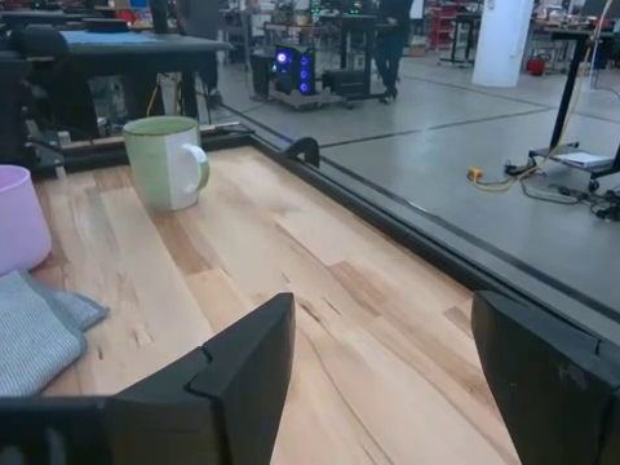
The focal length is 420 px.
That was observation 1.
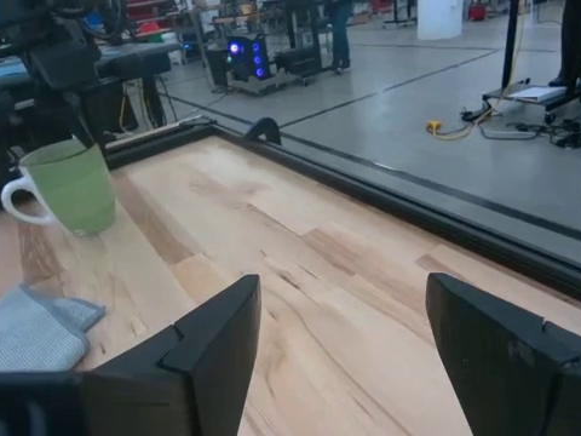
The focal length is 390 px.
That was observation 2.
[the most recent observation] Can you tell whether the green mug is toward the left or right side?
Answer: left
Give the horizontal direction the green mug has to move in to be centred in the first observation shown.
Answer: right
